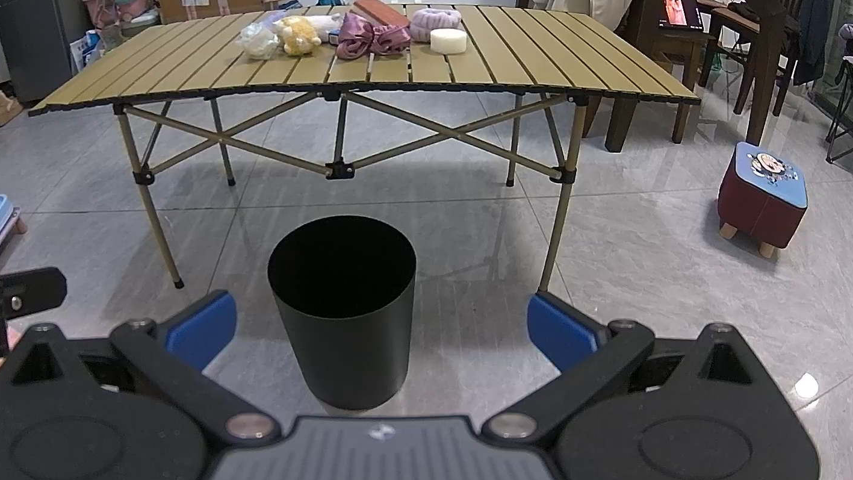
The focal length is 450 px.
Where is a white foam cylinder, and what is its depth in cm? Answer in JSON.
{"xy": [446, 41], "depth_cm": 71.6}
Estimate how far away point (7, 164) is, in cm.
156.3
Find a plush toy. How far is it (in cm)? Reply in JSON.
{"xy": [299, 38], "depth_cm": 71.5}
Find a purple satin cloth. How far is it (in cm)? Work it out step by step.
Position in the image: (359, 35)
Edges: (339, 33), (400, 51)
Size in pixels = √((400 − 339)² + (51 − 33)²) = 64 px
Actual size ≈ 10.5 cm
Depth = focal length × actual size ÷ size in pixels = 450 × 10.5 ÷ 64 = 73.8 cm
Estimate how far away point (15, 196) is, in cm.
132.6
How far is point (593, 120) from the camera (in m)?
1.560
